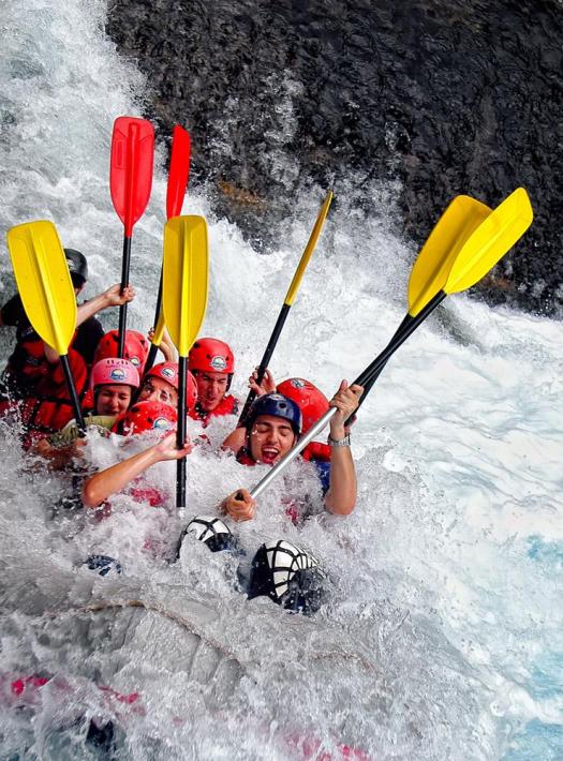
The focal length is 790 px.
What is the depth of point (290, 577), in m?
2.979
